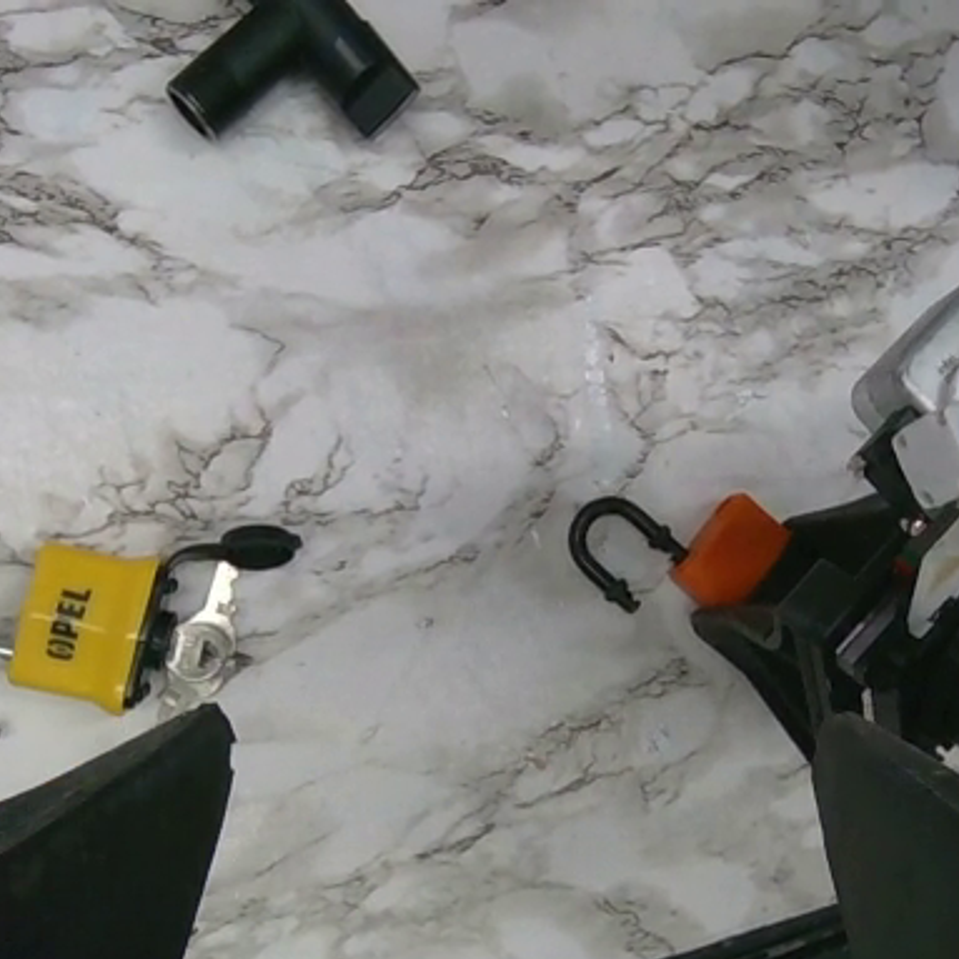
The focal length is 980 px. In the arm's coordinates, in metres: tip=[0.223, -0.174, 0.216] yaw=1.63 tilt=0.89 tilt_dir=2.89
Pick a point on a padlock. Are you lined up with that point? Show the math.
Padlock: pixel (96, 627)
Spot straight below the gripper: (338, 648)
Error right in the image ≈ -0.075 m
Error up in the image ≈ 0.010 m
Image right, in the arm's axes = (cos(yaw), sin(yaw)) = (cos(1.63), sin(1.63)) = (-0.059, 0.998)
Image up, in the arm's axes = (-sin(yaw), cos(yaw)) = (-0.998, -0.059)
Move = error right · image right + error up · image up = -0.075 · (-0.059, 0.998) + 0.010 · (-0.998, -0.059) = (-0.006, -0.075) m
Goal = tip + move = (0.223, -0.174) + (-0.006, -0.075) = (0.217, -0.249) m
Length of the move = √((-0.006)² + (-0.075)²) = 0.075 m
Lined up (within 0.02 m)? 0.075 ≥ 0.02, so no
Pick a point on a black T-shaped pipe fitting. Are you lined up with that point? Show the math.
Black T-shaped pipe fitting: pixel (319, 38)
Spot straight below the gripper: (338, 648)
Error right in the image ≈ -0.009 m
Error up in the image ≈ 0.193 m
Image right, in the arm's axes = (cos(yaw), sin(yaw)) = (cos(1.63), sin(1.63)) = (-0.059, 0.998)
Image up, in the arm's axes = (-sin(yaw), cos(yaw)) = (-0.998, -0.059)
Move = error right · image right + error up · image up = -0.009 · (-0.059, 0.998) + 0.193 · (-0.998, -0.059) = (-0.192, -0.020) m
Goal = tip + move = (0.223, -0.174) + (-0.192, -0.020) = (0.031, -0.194) m
Length of the move = √((-0.192)² + (-0.020)²) = 0.193 m
Lined up (within 0.02 m)? 0.193 ≥ 0.02, so no
